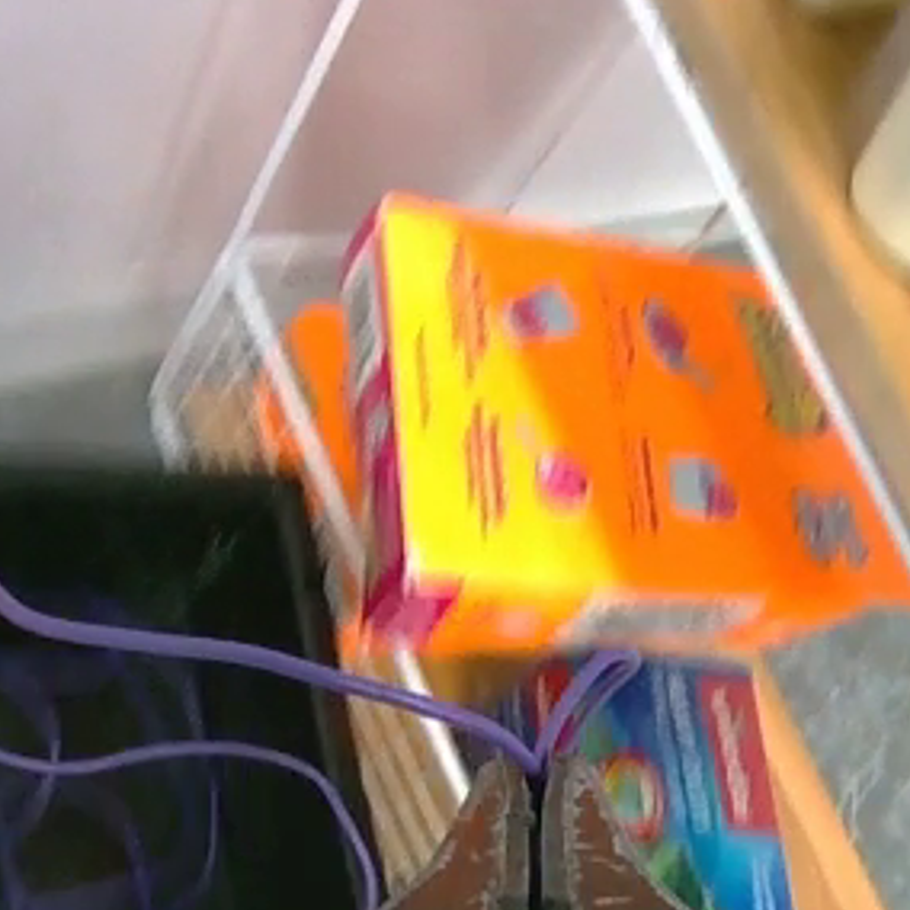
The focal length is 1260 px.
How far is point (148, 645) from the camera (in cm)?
36.1
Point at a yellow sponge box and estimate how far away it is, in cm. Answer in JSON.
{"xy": [603, 456], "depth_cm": 31.4}
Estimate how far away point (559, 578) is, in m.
0.30
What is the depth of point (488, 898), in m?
0.10
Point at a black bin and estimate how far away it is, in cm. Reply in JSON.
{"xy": [91, 543], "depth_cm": 33.2}
